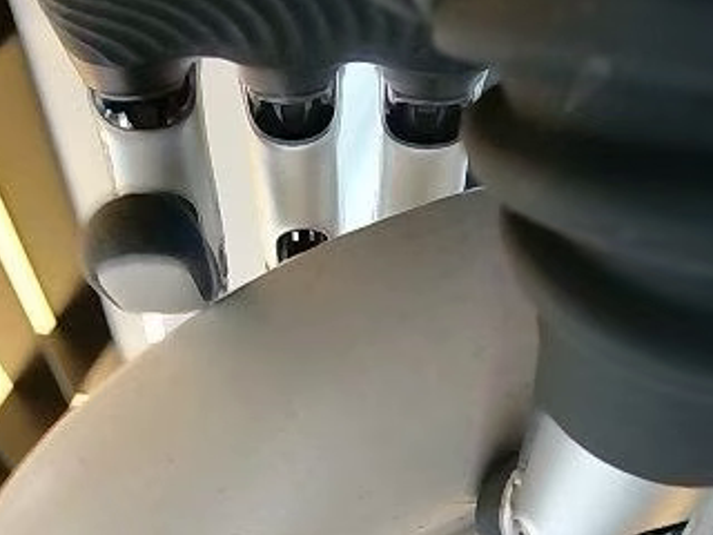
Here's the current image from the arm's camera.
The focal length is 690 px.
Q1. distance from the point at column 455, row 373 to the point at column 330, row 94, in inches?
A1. 2.7

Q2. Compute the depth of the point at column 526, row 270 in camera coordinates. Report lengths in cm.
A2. 7.2

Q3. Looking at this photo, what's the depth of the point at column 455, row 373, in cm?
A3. 9.8

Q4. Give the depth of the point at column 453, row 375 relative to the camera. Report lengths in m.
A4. 0.098

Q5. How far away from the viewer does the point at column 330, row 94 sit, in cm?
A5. 14.3

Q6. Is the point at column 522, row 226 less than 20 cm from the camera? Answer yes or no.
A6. Yes

